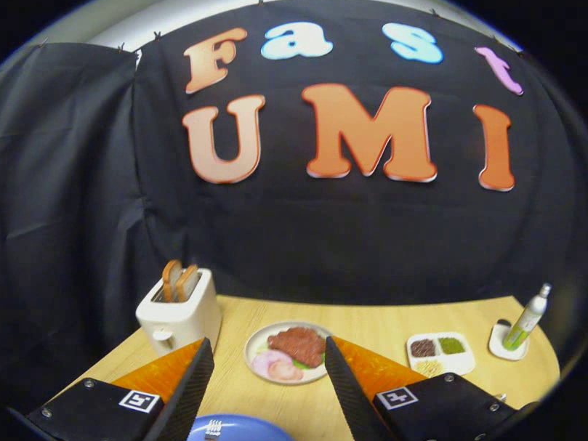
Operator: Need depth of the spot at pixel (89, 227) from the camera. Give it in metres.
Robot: 0.596 m
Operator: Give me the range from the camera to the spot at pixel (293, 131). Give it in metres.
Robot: 0.631 m
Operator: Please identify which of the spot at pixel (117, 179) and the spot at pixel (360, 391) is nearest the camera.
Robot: the spot at pixel (360, 391)
